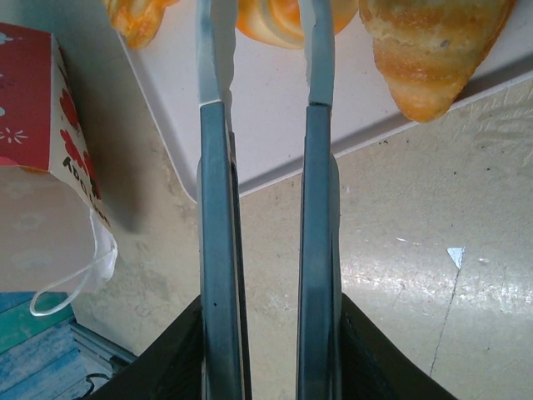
The end effector reaches the white tray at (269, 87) with its fingertips after moving 0.2 cm left, 3.4 cm up and 17.7 cm forward.
